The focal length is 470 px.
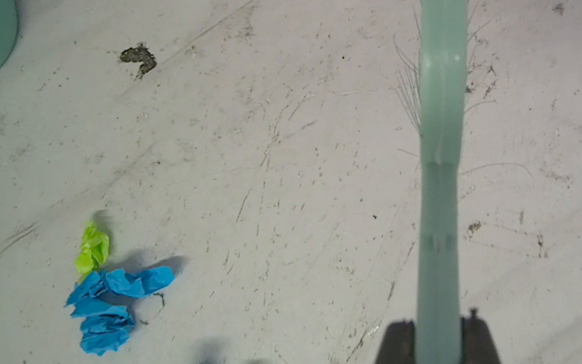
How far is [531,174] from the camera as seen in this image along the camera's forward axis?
11.21 inches

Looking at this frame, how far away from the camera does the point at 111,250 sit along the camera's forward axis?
15.55 inches

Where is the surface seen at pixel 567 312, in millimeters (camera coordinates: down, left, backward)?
(78, -167, -272)

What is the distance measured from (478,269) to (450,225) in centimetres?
22.8

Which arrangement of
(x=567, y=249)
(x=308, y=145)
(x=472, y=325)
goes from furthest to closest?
(x=308, y=145) → (x=567, y=249) → (x=472, y=325)

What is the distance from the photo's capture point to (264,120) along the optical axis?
0.361m

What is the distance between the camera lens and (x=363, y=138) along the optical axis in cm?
33.1

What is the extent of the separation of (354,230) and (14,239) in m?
0.251

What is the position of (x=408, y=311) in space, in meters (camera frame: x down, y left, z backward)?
(0.077, -0.076, -0.310)

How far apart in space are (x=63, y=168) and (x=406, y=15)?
27.7 cm

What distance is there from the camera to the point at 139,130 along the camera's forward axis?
399 mm

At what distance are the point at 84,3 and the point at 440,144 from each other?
41.4 cm

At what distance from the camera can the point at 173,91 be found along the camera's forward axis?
39.2cm

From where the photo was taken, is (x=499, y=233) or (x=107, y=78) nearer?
(x=499, y=233)

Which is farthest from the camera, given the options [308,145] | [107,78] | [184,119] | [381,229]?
[107,78]

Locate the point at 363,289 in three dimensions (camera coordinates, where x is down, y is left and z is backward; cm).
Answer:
(6.4, -5.0, -32.3)

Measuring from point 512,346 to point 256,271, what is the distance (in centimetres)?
17.3

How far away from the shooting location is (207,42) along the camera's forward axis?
1.265ft

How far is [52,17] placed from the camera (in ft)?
1.449

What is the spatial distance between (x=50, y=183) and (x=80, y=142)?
3.3cm

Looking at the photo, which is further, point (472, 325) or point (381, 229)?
point (381, 229)

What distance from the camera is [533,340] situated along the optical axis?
27.9 cm

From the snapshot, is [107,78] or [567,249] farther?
[107,78]
